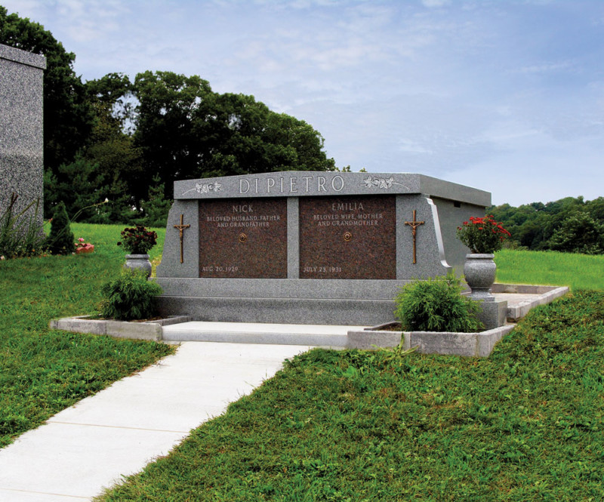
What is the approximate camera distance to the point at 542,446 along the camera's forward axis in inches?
183

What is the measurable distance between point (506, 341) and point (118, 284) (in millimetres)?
5468

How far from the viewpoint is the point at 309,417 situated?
5199mm

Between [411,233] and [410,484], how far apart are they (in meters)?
5.52

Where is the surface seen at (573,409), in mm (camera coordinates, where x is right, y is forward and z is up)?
(2394, 5316, -1398)

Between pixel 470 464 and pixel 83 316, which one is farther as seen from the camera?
pixel 83 316

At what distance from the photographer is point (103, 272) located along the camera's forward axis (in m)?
13.4

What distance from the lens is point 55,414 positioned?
565 centimetres

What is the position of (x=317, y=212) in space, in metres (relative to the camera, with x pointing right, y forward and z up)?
(0.25, 9.64, 0.62)

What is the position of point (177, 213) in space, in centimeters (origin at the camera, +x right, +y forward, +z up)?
(-215, 1039, 65)

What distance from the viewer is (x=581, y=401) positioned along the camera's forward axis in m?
5.46

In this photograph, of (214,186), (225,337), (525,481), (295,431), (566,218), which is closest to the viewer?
(525,481)

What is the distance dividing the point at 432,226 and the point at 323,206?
1.75m

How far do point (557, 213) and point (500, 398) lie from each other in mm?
41671

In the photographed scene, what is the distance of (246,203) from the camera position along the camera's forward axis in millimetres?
10070

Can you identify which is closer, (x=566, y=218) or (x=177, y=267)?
(x=177, y=267)

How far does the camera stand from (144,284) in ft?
29.5

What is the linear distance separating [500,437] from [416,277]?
4.45 meters

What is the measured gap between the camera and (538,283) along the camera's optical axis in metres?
14.5

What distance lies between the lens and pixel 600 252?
3566cm

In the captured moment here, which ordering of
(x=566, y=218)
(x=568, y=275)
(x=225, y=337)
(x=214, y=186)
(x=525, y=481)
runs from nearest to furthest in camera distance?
(x=525, y=481), (x=225, y=337), (x=214, y=186), (x=568, y=275), (x=566, y=218)

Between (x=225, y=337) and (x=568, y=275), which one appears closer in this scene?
(x=225, y=337)

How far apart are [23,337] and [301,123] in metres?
35.2
